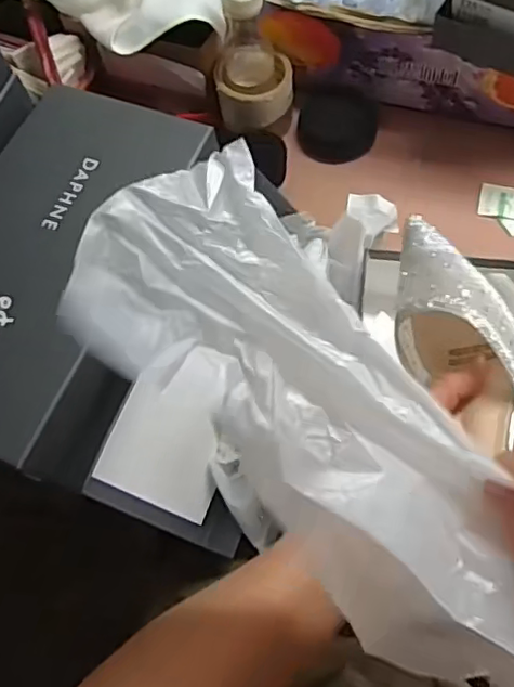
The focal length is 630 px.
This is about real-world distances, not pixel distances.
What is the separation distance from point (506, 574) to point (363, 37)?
55.1cm

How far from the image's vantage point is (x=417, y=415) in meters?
0.272

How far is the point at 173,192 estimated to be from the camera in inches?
9.99

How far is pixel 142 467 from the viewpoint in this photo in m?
0.565

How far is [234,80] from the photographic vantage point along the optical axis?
0.703 metres

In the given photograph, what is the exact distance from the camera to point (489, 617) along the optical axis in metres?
0.289

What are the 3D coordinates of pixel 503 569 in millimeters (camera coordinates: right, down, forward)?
(114, 101, 299)

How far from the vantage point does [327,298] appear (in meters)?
0.257

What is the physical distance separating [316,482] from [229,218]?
0.113 metres

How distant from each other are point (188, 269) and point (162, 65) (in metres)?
0.550

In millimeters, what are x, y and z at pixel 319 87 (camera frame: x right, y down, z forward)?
(76, -311, 720)

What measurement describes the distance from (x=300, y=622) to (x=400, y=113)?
1.870 ft

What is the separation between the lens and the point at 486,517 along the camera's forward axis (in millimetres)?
306

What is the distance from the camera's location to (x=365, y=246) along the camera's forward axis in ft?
1.894

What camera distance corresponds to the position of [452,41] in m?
0.590

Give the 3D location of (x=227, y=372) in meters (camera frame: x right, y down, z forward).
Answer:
(-0.010, 0.009, 0.258)
